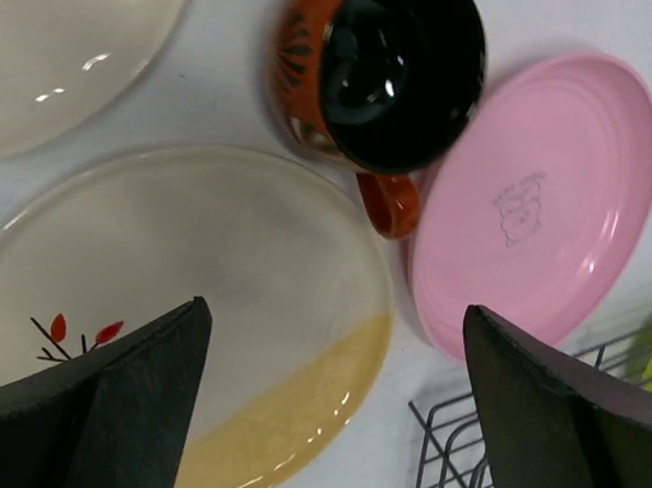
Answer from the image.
Would driving the gripper straight ahead miss the dark red-brown mug by a margin greater than 0.4 inches? Format: JSON
Answer:
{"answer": true}
would moving the gripper left put more distance between it and the twig-patterned plate at column 245, row 282? Format: JSON
Answer:
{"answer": false}
Which way should someone move the pink plate at column 542, row 199 so it appears centred left-to-right in the photo, with the camera unchanged? Format: JSON
Answer:
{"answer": "left"}
